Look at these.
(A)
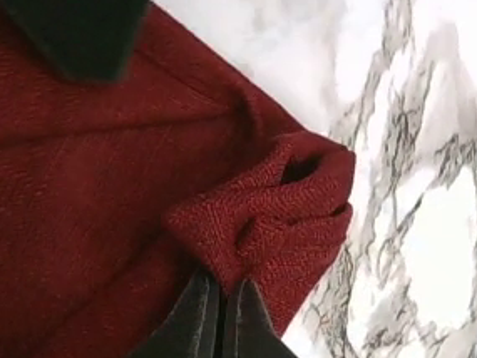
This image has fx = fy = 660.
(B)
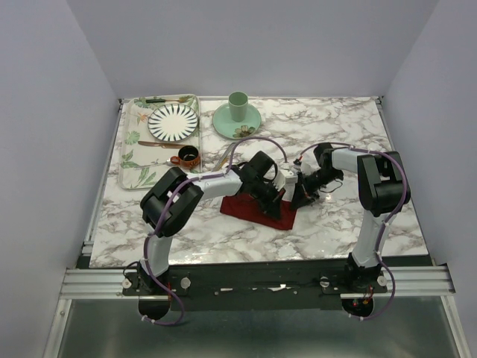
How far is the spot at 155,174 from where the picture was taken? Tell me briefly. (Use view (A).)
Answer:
It's about 16.0 cm away.
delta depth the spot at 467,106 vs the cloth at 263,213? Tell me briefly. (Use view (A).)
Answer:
The gap is 8.3 cm.
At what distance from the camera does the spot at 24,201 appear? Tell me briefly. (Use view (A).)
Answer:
Around 14.3 cm.
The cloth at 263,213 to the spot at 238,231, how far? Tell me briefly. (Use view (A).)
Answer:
Best guess: 0.7 cm.
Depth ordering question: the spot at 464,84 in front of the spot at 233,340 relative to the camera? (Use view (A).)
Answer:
no
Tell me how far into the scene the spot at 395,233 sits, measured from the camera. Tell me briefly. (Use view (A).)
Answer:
I'd say 21.5 cm.
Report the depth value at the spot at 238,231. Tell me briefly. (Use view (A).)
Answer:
Somewhere near 14.4 cm.
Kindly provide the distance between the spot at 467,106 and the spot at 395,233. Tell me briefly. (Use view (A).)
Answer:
That's roughly 5.4 cm.
